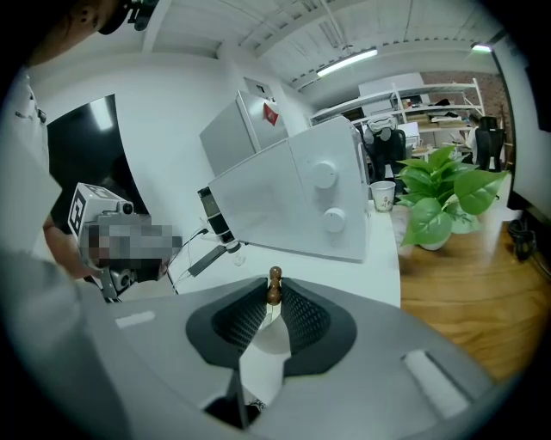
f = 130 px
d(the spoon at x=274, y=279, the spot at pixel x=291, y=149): 191 mm
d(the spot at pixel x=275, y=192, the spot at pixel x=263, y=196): 37 mm
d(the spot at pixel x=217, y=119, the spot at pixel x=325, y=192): 996 mm
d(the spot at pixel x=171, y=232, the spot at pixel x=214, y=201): 642 mm
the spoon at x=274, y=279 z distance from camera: 107 mm
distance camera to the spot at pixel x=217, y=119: 752 mm
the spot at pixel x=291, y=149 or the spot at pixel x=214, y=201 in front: the spot at pixel x=291, y=149
